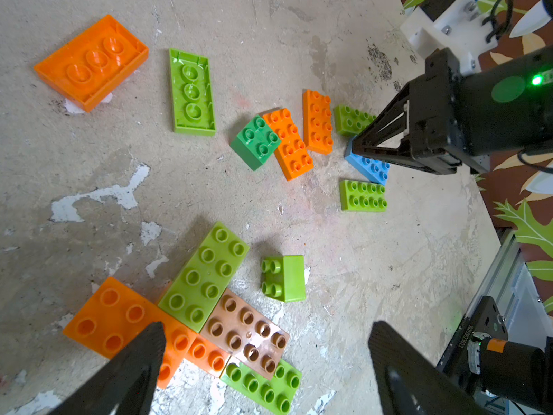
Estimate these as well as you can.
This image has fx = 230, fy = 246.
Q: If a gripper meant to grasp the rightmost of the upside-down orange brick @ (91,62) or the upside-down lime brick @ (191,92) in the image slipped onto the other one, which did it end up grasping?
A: the upside-down orange brick
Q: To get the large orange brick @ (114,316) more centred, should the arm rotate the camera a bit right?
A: no
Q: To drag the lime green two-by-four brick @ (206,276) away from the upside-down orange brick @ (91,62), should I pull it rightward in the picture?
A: yes
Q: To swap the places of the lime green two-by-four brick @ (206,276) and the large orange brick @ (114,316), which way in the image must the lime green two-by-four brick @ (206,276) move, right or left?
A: left
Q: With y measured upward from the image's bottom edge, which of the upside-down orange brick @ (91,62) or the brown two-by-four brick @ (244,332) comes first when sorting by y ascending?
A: the brown two-by-four brick
